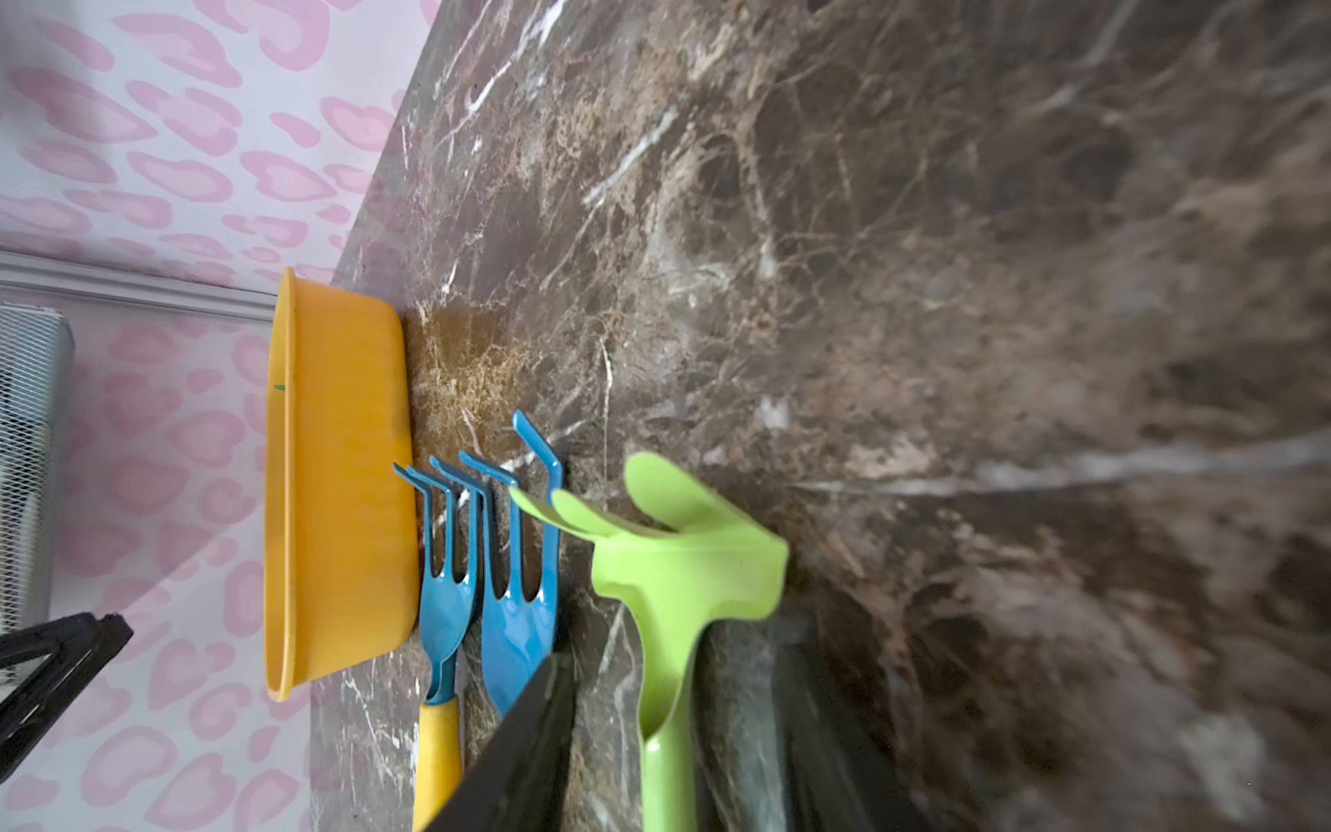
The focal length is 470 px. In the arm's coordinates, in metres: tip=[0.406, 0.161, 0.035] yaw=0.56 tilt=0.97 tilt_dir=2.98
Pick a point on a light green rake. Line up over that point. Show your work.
Light green rake: at (685, 568)
Spot straight below the gripper: (750, 660)
Offset right in the picture ≈ -0.016 m
Offset up in the picture ≈ 0.017 m
Picture right, in the arm's axes = (cos(yaw), sin(yaw)) = (cos(0.56), sin(0.56)) = (0.847, 0.531)
Picture up, in the arm's axes = (-sin(yaw), cos(yaw)) = (-0.531, 0.847)
Move = offset right × picture right + offset up × picture up = -0.016 × (0.847, 0.531) + 0.017 × (-0.531, 0.847) = (-0.023, 0.006) m
New position = tip + move = (0.406, 0.161) + (-0.023, 0.006) = (0.383, 0.167) m
Length of the move = √((-0.023)² + 0.006²) = 0.024 m
Lined up already (within 0.02 m)? 0.024 ≥ 0.02, so no
